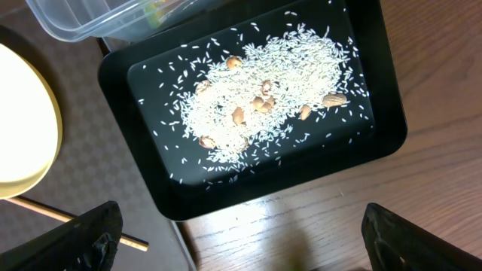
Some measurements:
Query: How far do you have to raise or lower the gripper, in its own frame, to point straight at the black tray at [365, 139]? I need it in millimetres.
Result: You'd move 52mm down.
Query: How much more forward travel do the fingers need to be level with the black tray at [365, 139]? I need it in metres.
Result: 0.185m forward.
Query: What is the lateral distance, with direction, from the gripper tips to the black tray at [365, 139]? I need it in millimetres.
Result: Best guess: 147mm right.
